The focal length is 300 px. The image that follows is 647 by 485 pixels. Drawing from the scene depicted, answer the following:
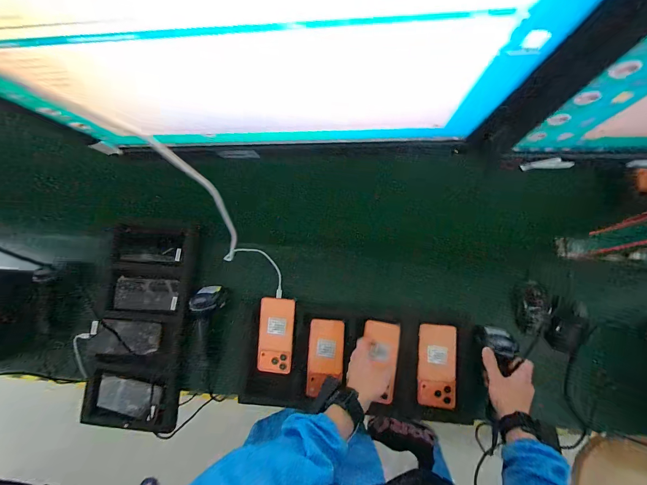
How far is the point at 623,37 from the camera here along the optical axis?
0.136 m

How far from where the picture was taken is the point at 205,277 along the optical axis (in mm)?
716

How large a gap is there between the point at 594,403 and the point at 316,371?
553mm

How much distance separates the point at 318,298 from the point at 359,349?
154 mm

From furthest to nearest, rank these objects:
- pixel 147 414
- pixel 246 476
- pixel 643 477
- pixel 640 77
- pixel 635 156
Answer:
pixel 643 477 > pixel 147 414 > pixel 246 476 > pixel 635 156 > pixel 640 77

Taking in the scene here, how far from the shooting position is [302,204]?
0.677m

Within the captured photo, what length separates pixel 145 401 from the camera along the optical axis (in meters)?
0.690

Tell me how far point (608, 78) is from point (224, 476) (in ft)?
1.643

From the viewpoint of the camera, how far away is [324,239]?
70.2 cm

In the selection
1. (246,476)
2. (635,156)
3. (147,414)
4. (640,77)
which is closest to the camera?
(640,77)

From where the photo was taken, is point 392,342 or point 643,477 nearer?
point 392,342

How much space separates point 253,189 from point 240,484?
0.471 m

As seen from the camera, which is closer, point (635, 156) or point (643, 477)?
point (635, 156)

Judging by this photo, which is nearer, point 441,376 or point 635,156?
point 635,156

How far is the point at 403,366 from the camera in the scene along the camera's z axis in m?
0.647

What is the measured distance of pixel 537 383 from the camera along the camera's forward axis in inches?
24.30

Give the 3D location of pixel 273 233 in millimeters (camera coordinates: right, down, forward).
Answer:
(-109, -19, 658)

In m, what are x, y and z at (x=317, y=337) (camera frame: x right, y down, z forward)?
(-0.014, 0.212, 0.678)

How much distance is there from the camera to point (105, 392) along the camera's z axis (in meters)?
0.698

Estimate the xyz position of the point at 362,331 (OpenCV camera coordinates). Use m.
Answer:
(0.087, 0.200, 0.681)

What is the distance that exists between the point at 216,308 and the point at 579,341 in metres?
0.784

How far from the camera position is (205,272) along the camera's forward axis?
715mm

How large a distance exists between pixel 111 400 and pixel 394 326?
0.669 metres
